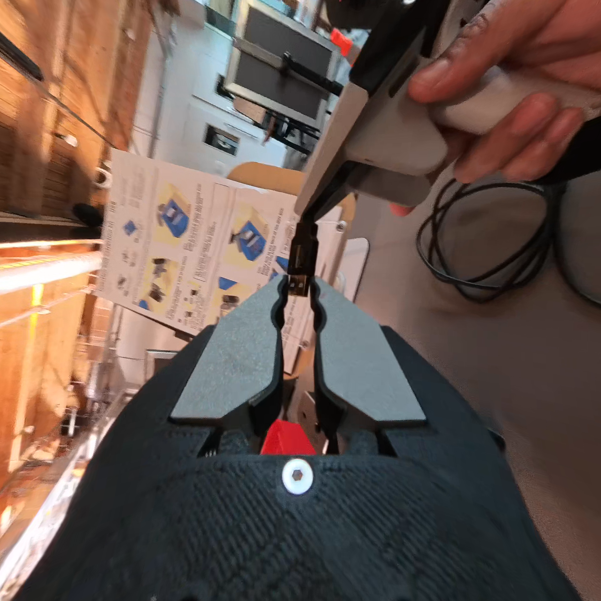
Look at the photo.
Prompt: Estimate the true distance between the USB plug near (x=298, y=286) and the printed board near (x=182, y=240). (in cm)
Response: approx. 40.0 cm

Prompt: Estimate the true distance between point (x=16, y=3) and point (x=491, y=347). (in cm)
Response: approx. 492.6 cm

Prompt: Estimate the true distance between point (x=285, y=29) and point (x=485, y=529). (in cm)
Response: approx. 107.1 cm

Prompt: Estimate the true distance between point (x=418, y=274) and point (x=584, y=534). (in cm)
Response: approx. 25.8 cm

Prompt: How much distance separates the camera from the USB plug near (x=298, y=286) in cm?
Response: approx. 14.3 cm

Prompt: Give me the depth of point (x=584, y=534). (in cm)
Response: approx. 15.9 cm

